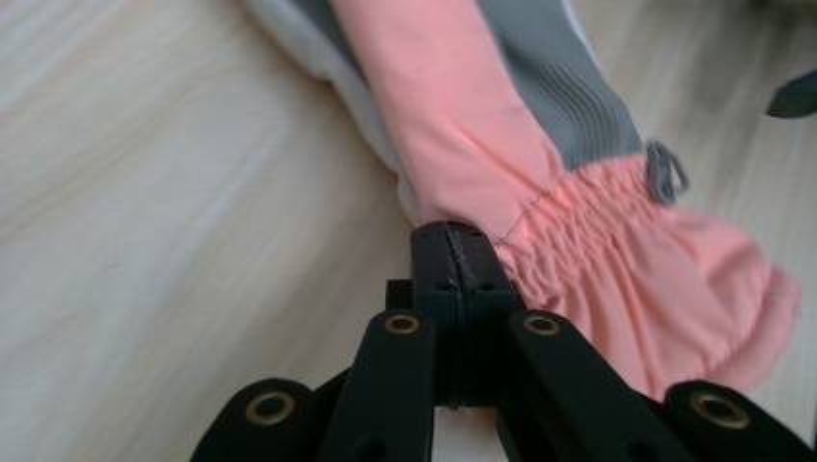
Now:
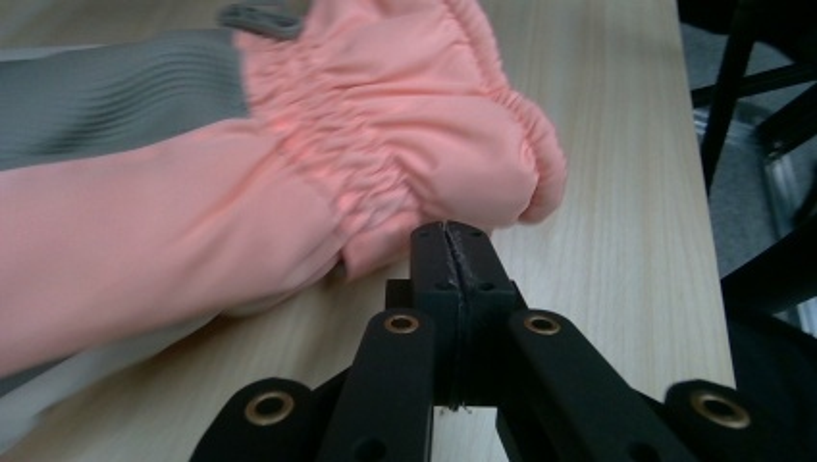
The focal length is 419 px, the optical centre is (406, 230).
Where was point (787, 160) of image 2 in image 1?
out of view
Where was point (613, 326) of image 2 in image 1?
[776, 162]
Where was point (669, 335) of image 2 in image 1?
[811, 182]
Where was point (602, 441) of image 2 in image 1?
on the gripper
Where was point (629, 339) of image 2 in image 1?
[784, 174]
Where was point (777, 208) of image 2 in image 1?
out of view
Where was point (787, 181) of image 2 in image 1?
out of view
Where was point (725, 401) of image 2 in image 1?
on the gripper
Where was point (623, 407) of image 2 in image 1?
on the gripper
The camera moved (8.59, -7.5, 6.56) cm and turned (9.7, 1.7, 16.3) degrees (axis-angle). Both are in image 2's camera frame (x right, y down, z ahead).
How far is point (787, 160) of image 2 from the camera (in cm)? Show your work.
Match in image 1: out of view, so can't triangulate
Estimated depth ≈ 99.1 cm
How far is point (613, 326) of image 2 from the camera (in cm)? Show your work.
Match in image 1: (776, 162)
Lens distortion: small
With the camera's turn undone = (776, 162) rotated by (-9.7, -1.7, -16.3) degrees = (721, 140)
Disparity in y = 140 - 326 = -186 px
Pixels from centre = 140 - 230 = -90 px
Depth = (focal length · move down - pixels from centre · move ahead) / disparity = (419 · (-7.5) - (-90) · 6.56) / (-186) = (-3142.5 - (-590.4)) / (-186) = -2552.1 / (-186) = 13.7 cm
